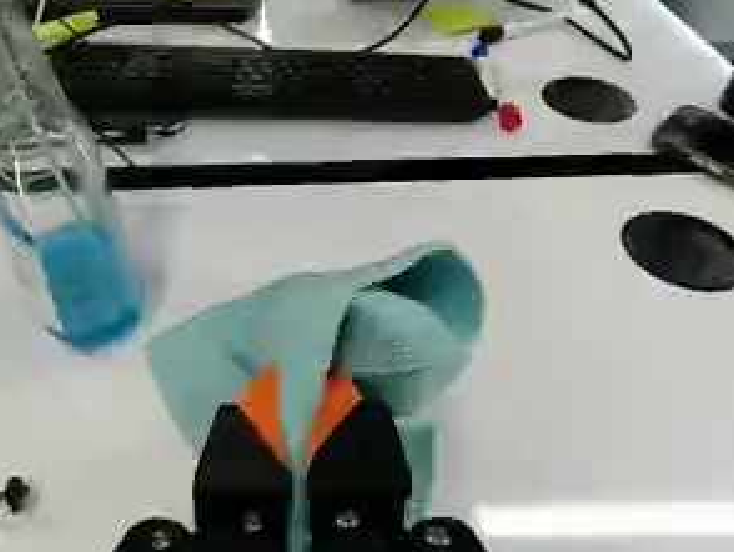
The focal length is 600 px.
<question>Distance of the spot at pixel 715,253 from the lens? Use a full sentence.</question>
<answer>The distance between the camera and the spot at pixel 715,253 comes out to 48.8 centimeters.</answer>
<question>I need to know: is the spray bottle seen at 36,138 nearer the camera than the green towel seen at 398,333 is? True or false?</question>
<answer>False</answer>
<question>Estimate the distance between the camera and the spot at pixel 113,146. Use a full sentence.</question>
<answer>From the viewpoint of this photo, the spot at pixel 113,146 is 52.0 centimeters away.</answer>
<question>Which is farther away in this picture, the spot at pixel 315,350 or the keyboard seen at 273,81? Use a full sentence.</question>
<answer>Ranking the spot at pixel 315,350 and the keyboard seen at 273,81 by depth, the farther comes out as the keyboard seen at 273,81.</answer>
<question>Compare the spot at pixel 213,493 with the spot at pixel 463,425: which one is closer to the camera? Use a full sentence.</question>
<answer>Comparing the spot at pixel 213,493 and the spot at pixel 463,425, the smaller distance from the camera belongs to the spot at pixel 213,493.</answer>
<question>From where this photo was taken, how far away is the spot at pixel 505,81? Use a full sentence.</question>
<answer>The spot at pixel 505,81 is at a depth of 65.6 centimeters.</answer>
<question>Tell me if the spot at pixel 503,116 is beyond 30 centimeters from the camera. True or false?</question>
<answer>True</answer>
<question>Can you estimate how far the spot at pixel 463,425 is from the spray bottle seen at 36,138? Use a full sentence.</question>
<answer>Measured in 3D, the distance from the spray bottle seen at 36,138 to the spot at pixel 463,425 is 28.4 centimeters.</answer>
